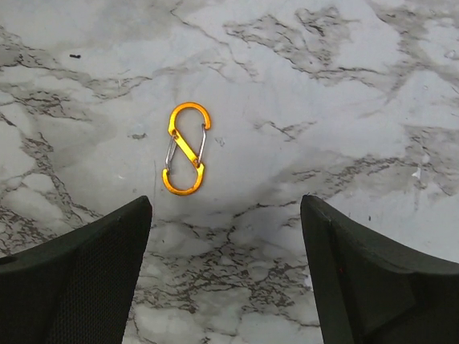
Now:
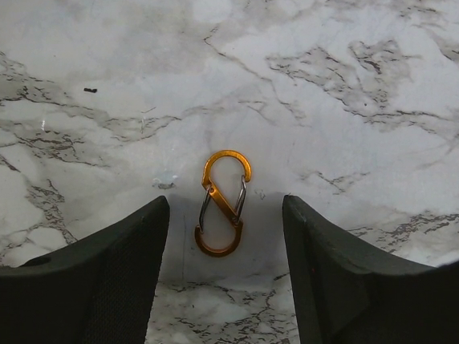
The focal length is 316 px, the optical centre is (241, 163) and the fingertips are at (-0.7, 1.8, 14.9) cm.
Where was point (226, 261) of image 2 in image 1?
[191, 200]
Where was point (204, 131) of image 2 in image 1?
[171, 88]
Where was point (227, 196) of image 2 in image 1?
[190, 142]
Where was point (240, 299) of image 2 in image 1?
[204, 235]
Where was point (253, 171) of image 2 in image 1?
[213, 121]
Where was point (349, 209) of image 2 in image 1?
[299, 154]
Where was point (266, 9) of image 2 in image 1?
out of view
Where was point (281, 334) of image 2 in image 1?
[240, 266]
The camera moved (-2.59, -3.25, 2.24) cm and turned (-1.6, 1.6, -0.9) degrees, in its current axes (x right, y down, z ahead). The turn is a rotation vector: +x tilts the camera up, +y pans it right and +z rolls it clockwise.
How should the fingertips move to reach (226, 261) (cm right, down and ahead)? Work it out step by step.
Match in image 1: (191, 200)
Lens distortion: small
Without the rotation = (191, 200) rotated by (1.6, -1.6, 0.9) degrees = (182, 190)
Parallax in y = 190 − 261 = -71 px
Pixels from centre = 190 − 163 = 27 px
Depth = (focal length × move down − pixels from centre × move ahead) / parallax = (316 × (-3.25) − 27 × 2.24) / (-71) = (-1027 − 60.48) / (-71) = -1087.48 / (-71) = 15.3 cm
Right of the camera = (x − centre x) × depth / focal length = (226 − 241) × 15.3 / 316 = -0.7 cm
Down from the camera = (y − centre y) × depth / focal length = (261 − 163) × 15.3 / 316 = 4.7 cm
From the fingertips = (right, down, depth) − fingertips = (-0.7, 4.7, 15.3) − (-0.7, 1.8, 14.9) = (0.0, 2.9, 0.4) cm
Between the fingers? no
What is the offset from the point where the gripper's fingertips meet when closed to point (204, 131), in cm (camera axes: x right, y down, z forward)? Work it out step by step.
Match in image 1: (171, 88)
Lens distortion: small
Without the rotation = (171, 88) rotated by (1.6, -1.6, 0.9) degrees = (162, 77)
Parallax in y = 77 − 131 = -54 px
Pixels from centre = 77 − 163 = -86 px
Depth = (focal length × move down − pixels from centre × move ahead) / parallax = (316 × (-3.25) − (-86) × 2.24) / (-54) = (-1027 − (-192.64)) / (-54) = -834.36 / (-54) = 15.5 cm
Right of the camera = (x − centre x) × depth / focal length = (204 − 241) × 15.5 / 316 = -1.8 cm
Down from the camera = (y − centre y) × depth / focal length = (131 − 163) × 15.5 / 316 = -1.6 cm
From the fingertips = (right, down, depth) − fingertips = (-1.8, -1.6, 15.5) − (-0.7, 1.8, 14.9) = (-1.1, -3.4, 0.6) cm
Between the fingers? no
